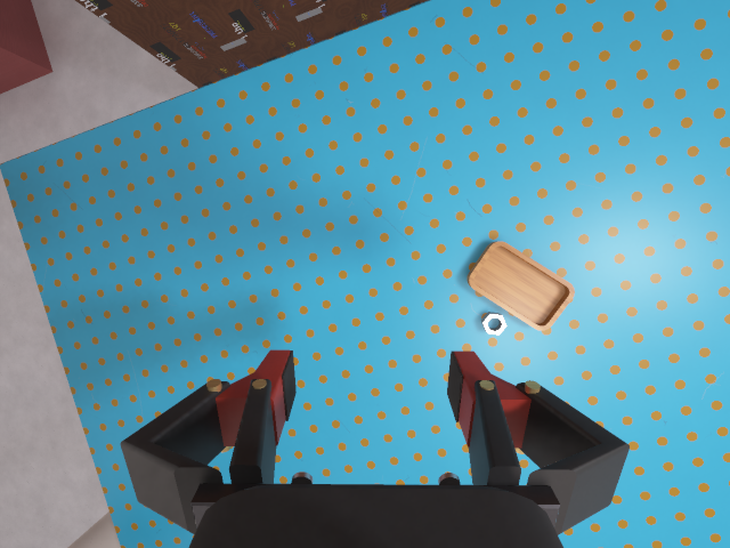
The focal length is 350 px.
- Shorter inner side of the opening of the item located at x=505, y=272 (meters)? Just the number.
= 0.036
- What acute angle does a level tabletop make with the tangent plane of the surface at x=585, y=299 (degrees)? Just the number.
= 0
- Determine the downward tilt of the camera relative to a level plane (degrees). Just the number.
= 80
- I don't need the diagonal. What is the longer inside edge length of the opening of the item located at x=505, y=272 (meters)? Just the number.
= 0.065
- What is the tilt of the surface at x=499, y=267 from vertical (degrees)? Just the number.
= 90
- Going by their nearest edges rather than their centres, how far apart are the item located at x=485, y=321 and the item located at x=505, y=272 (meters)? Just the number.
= 0.005
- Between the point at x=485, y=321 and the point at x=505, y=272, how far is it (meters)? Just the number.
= 0.042
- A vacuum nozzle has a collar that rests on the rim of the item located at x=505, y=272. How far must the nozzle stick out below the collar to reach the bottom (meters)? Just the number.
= 0.008
